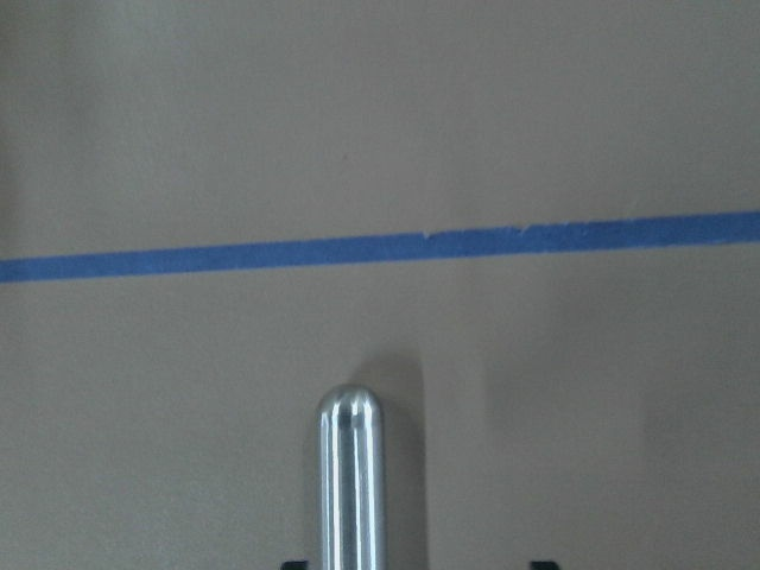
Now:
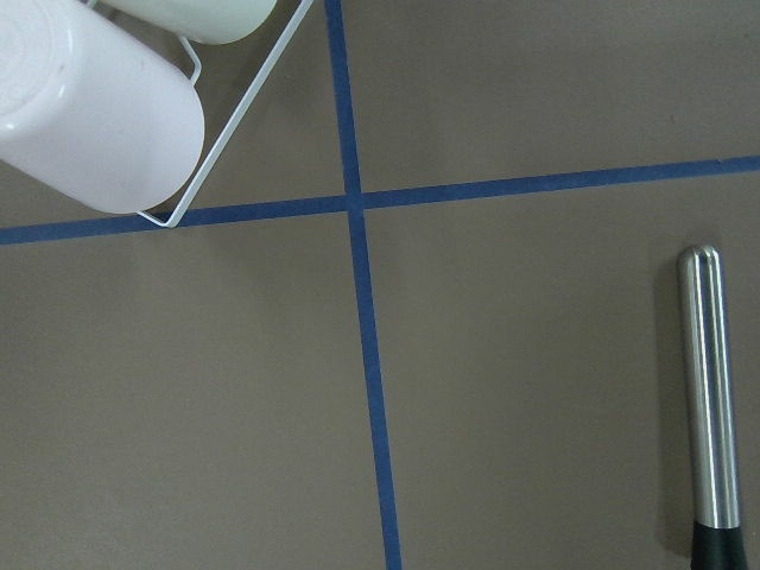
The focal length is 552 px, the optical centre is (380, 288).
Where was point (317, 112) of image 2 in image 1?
out of view
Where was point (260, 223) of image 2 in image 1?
out of view
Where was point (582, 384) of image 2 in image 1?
out of view
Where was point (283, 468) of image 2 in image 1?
out of view
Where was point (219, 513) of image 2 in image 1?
out of view
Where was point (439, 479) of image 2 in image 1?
out of view
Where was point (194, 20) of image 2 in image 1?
out of view
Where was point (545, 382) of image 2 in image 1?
out of view
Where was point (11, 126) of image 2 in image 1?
out of view
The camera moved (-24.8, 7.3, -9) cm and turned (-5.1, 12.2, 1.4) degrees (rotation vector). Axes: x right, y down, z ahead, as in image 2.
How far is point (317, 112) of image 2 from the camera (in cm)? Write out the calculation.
Same point in image 1: out of view, so can't triangulate
Depth ≈ 33.7 cm
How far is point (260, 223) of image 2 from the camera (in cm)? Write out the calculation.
Same point in image 1: out of view, so can't triangulate
Depth ≈ 33.9 cm
